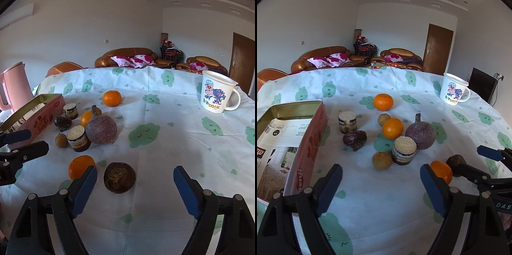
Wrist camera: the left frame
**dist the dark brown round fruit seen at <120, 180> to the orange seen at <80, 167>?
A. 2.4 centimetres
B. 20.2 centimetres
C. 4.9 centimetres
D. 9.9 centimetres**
C

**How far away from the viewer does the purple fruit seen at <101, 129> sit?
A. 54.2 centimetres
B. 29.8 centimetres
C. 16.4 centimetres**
C

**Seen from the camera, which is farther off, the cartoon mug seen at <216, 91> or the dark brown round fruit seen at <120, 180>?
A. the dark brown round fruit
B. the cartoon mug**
B

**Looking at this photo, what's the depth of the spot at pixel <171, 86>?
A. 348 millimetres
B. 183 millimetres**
A

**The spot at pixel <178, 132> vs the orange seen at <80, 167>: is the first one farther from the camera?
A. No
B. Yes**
B

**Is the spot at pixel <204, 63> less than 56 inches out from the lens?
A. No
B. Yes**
A

